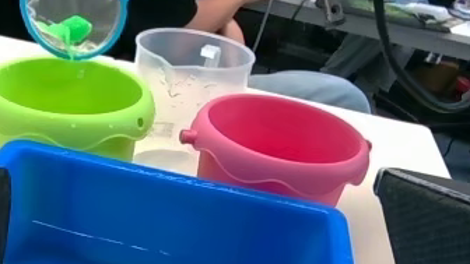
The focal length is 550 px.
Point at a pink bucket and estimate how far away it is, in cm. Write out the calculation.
Pixel: (315, 165)
Opposite edges: (192, 127), (368, 164)
Apparent span = sqrt((368 - 192)^2 + (164 - 127)^2) = 180 px
Actual span: about 11.3 cm
Distance from the camera = focal length * actual span / apparent span = 550 * 11.3 / 180 = 34.5 cm
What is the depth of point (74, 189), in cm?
31.5
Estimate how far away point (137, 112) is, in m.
0.351
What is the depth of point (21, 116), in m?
0.323
